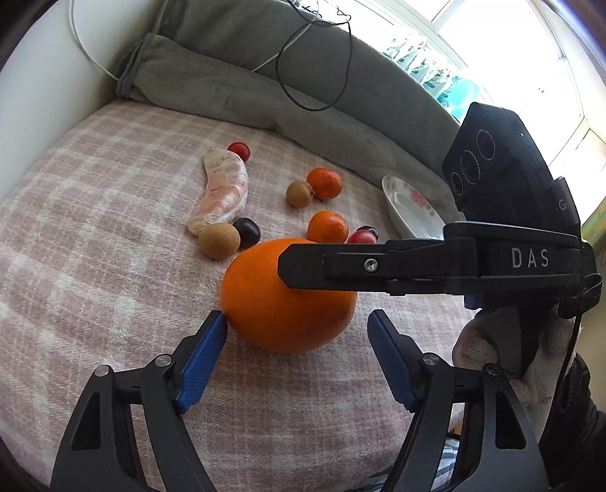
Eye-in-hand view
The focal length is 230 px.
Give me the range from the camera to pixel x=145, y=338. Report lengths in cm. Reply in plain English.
10.1 cm from the camera.
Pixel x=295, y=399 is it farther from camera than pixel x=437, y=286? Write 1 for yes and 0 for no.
1
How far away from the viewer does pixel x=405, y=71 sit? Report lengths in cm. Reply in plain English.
About 26.5 cm.
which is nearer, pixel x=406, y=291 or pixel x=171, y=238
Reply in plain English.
Pretty sure it's pixel x=406, y=291.
